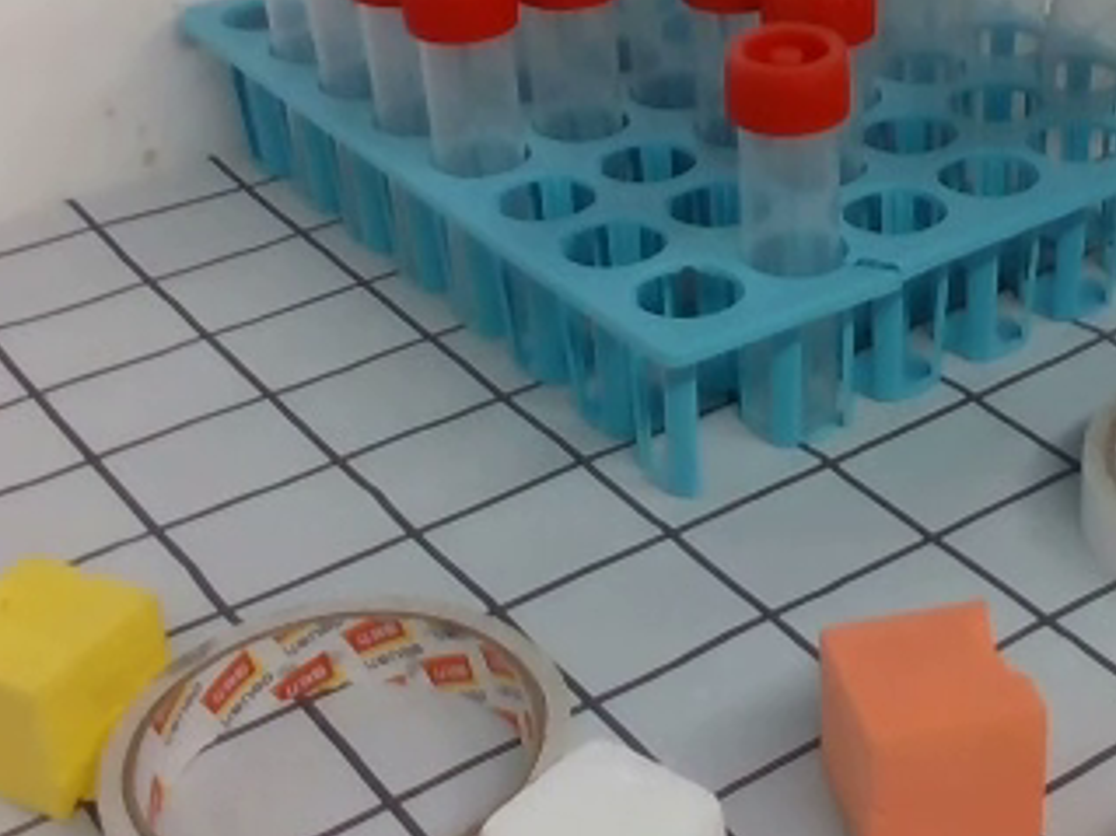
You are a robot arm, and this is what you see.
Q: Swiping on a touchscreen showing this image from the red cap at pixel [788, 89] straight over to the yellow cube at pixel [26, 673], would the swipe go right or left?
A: left
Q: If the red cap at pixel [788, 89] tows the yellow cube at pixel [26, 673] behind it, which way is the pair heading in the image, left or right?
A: right
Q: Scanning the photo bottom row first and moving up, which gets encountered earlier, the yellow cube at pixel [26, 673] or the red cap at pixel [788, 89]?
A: the yellow cube
